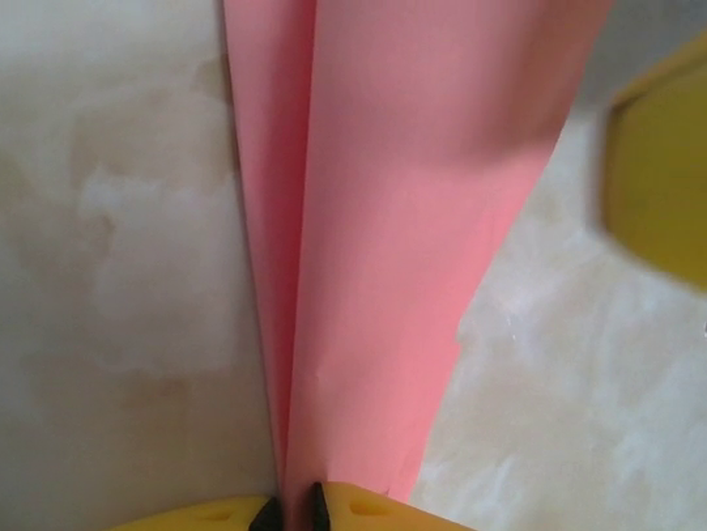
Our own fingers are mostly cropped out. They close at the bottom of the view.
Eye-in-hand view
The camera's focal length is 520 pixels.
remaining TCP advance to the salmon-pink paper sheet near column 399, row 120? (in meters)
About 0.017 meters.

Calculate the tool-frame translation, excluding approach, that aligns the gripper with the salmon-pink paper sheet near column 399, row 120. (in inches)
Right: 0.7 inches, up: 2.5 inches.

